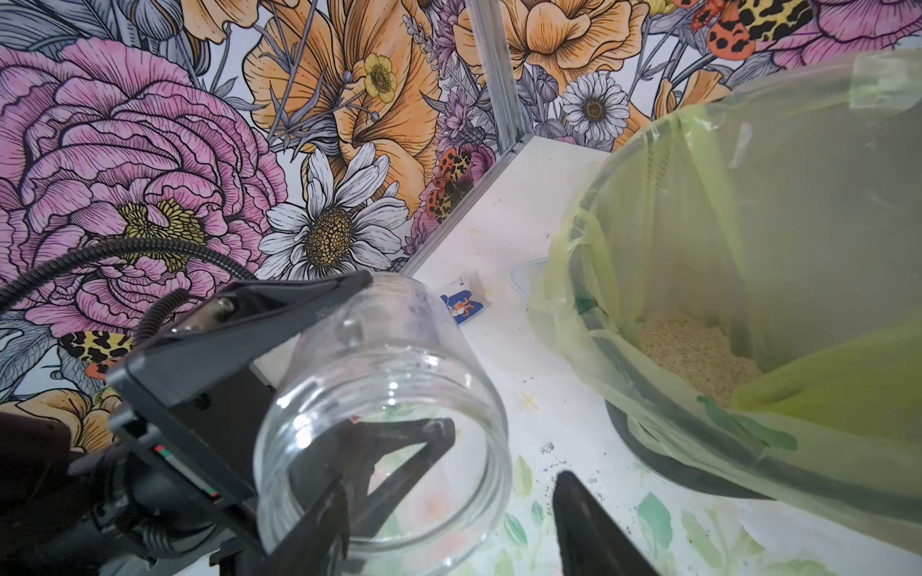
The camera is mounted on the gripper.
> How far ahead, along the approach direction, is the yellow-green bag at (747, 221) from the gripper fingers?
183 millimeters
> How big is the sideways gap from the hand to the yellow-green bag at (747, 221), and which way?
221 millimeters to the right
